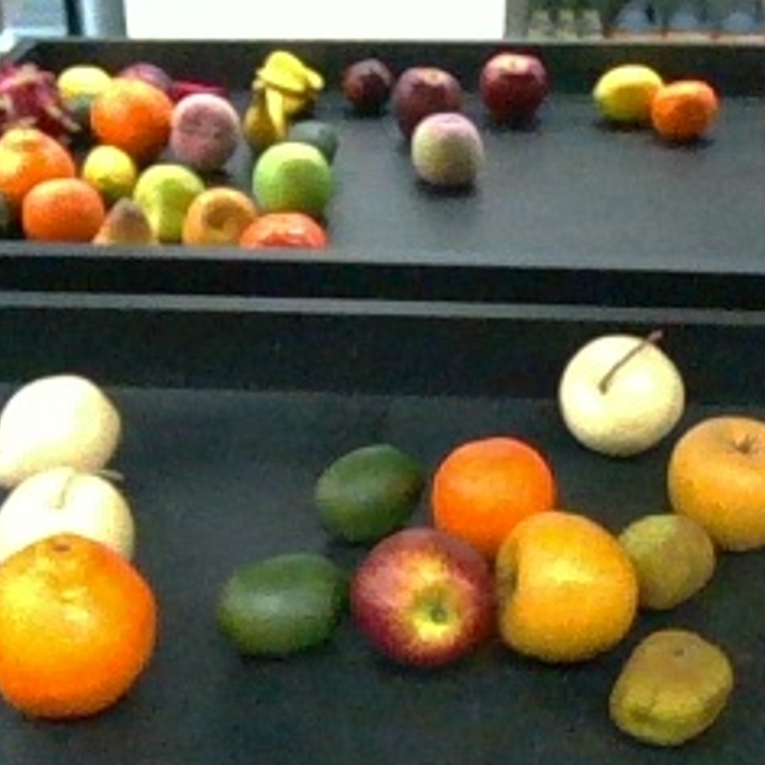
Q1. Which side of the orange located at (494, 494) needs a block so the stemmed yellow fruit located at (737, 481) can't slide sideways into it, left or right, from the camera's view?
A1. right

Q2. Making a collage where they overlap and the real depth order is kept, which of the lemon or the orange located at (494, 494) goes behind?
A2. the lemon

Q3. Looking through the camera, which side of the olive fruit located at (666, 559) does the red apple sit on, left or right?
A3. left

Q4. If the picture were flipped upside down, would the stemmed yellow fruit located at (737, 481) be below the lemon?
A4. no

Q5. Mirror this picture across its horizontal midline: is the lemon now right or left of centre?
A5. right

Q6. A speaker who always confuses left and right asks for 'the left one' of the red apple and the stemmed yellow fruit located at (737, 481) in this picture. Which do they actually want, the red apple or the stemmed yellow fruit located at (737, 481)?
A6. the stemmed yellow fruit

